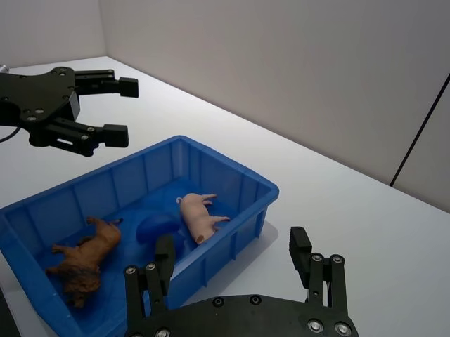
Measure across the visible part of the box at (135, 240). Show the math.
Physical span: about 25.1 cm
Edges: (22, 288), (273, 183)
Apparent span = sqrt((273 - 22)^2 + (288 - 183)^2) = 272 px
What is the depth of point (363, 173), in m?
0.49
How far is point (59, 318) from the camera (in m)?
0.19
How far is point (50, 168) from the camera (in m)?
0.44
